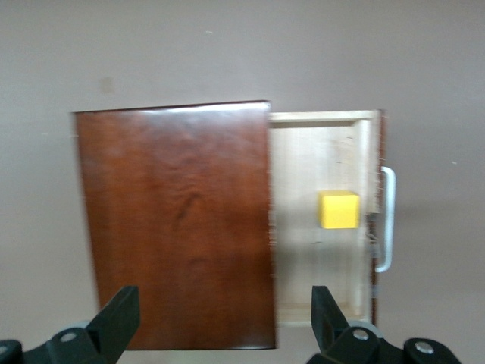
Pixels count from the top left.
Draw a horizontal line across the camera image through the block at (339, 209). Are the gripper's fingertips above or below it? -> below
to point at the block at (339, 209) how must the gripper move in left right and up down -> right 5.8 in, then up 0.2 in
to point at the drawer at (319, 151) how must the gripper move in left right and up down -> right 5.0 in, then up 3.5 in
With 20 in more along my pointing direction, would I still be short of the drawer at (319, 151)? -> no
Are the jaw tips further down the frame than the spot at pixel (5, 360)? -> no
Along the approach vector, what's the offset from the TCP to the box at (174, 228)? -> 9.0 in
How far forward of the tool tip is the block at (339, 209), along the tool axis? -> 10.2 in
